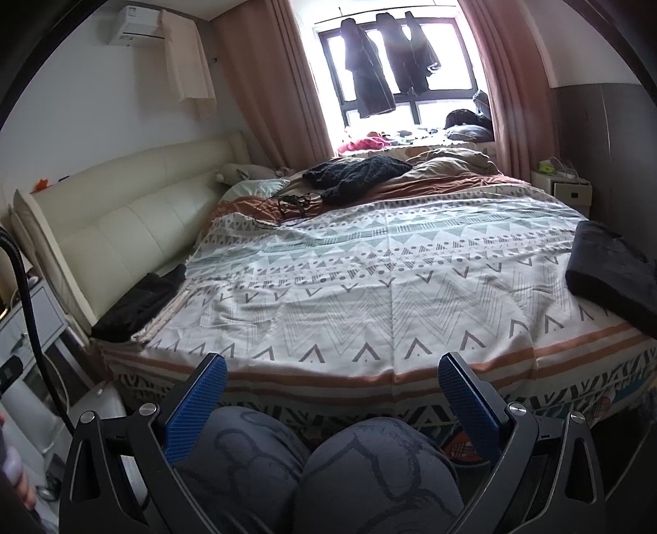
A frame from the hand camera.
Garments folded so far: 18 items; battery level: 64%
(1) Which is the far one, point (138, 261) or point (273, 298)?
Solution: point (138, 261)
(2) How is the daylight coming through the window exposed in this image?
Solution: Very bright, overexposed
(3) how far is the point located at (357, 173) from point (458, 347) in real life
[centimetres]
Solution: 108.9 centimeters
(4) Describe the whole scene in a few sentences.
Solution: A bedroom is seen through a wide-angle lens, with a large bed covered in a patterned spread and dark clothes lying on it. Pink curtains frame a window where dark garments hang, and an air conditioner is mounted high on the left wall. Two gripper jaws with blue pads and a person's knees in grey patterned fabric are in the foreground.
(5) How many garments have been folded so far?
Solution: 18 items
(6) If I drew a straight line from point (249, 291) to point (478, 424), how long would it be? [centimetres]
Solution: 60.9 centimeters
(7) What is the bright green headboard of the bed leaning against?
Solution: The headboard isn't bright green; it is cream-coloured and stands by a pale wall.
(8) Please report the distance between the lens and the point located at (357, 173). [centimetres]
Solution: 119.7 centimeters
